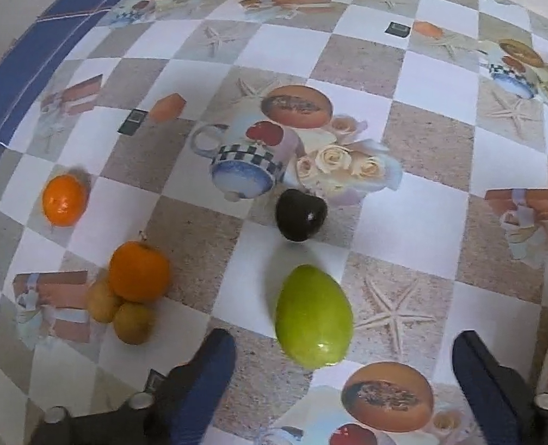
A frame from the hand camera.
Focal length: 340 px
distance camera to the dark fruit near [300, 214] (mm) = 180
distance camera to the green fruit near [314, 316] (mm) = 148
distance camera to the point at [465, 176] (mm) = 196
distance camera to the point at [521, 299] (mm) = 161
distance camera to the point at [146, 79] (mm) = 269
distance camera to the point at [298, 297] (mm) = 154
